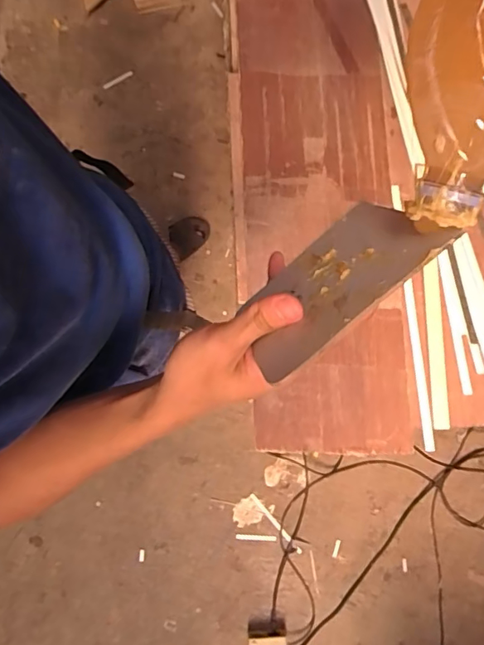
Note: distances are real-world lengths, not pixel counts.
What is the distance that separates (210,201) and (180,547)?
105.9 centimetres

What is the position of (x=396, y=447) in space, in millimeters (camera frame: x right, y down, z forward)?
(197, 159, 626)

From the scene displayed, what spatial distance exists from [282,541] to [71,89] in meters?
1.558

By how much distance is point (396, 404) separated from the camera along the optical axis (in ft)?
2.078

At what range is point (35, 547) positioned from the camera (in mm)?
1443

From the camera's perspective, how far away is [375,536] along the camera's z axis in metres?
1.434

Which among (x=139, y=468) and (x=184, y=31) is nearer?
(x=139, y=468)

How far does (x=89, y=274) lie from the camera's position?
0.428 m

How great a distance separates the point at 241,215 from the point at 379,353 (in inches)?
10.26

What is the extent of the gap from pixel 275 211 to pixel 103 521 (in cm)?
115.5

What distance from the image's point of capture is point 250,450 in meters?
1.453

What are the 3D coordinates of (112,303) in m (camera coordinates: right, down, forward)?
(-0.128, -0.018, 0.486)

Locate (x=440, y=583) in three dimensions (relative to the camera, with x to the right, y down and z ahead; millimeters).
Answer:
(570, 749, 1411)

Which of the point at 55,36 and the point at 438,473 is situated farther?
the point at 55,36

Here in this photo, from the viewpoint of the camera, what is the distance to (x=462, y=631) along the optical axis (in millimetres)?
1386

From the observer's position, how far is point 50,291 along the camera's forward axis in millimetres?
368

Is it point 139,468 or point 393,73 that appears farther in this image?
point 139,468

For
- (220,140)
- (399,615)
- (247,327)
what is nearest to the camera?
(247,327)

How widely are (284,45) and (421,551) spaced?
1373 mm

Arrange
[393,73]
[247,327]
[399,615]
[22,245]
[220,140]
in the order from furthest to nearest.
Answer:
[220,140], [399,615], [393,73], [22,245], [247,327]

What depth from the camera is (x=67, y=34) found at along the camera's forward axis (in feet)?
5.444

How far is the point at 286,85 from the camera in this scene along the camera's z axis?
68.9 cm

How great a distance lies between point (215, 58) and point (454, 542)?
1719mm
